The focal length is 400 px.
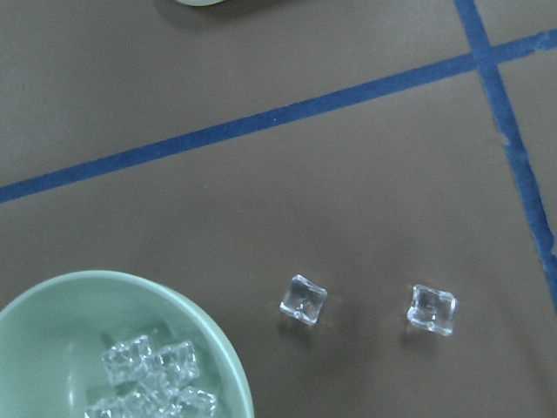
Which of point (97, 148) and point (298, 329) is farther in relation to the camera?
point (97, 148)

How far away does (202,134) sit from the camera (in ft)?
0.760

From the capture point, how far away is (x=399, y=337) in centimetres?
20.0

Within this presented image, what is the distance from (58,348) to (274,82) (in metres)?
0.185

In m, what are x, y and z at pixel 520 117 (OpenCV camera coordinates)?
(0.121, -0.045, 0.202)

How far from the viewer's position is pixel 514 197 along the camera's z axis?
7.82 inches

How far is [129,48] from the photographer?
247mm

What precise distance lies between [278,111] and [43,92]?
0.502ft

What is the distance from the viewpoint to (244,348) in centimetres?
21.3

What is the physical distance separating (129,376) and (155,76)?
171 mm

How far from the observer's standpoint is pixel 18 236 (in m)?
0.244

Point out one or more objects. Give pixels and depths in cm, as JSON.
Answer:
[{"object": "bowl", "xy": [51, 313], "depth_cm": 19.1}]

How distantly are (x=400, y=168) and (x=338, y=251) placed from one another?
0.054m

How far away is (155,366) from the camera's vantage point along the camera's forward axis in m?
0.213

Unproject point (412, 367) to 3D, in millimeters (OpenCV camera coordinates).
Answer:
(65, 79, 197)

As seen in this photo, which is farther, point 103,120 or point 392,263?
point 103,120

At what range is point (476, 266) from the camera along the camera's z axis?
19.8 centimetres

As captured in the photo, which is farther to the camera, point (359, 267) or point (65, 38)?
point (65, 38)
